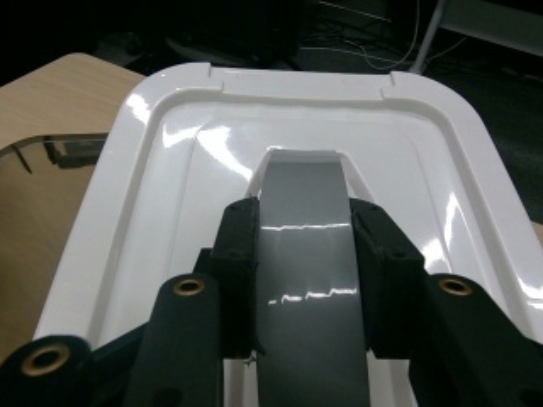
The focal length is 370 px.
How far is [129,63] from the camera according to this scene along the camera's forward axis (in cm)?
174.4

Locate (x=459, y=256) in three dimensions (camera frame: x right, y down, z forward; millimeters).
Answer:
(76, 22, 150)

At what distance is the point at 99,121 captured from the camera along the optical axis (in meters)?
0.50

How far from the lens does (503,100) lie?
5.978 ft

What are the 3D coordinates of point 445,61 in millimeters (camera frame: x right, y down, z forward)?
(962, -784, 2033)

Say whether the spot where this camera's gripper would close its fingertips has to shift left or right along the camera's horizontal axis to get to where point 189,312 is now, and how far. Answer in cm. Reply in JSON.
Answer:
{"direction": "left", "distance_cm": 2.2}

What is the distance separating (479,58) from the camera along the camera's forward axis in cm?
201.3

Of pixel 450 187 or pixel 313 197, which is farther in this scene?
pixel 450 187

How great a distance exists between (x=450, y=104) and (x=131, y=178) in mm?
165

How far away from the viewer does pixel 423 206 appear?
0.17 meters

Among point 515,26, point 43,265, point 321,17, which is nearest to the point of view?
point 43,265

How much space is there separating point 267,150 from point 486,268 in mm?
108

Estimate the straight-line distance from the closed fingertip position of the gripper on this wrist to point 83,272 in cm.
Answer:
7.4

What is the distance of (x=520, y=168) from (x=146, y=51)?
1.68m

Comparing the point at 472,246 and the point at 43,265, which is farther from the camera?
the point at 43,265

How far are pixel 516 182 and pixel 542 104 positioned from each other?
2.254ft

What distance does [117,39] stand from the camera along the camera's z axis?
5.992 ft

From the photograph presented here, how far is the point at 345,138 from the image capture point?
0.19 meters

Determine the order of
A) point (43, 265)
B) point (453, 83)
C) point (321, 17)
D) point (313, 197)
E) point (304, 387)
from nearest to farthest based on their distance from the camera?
1. point (304, 387)
2. point (313, 197)
3. point (43, 265)
4. point (453, 83)
5. point (321, 17)

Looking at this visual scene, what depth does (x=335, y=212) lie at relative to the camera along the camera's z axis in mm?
95

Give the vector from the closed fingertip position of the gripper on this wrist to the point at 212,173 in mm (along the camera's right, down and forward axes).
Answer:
(-36, -21, 66)

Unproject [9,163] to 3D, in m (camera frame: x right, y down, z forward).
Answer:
(-0.197, -0.030, 0.274)

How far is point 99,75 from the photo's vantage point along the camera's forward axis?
573mm

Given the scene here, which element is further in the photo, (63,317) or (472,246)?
(472,246)

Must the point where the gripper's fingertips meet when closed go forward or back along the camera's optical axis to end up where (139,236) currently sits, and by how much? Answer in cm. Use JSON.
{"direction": "forward", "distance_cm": 4.3}

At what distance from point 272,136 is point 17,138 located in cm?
42.9

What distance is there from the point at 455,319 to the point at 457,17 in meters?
2.04
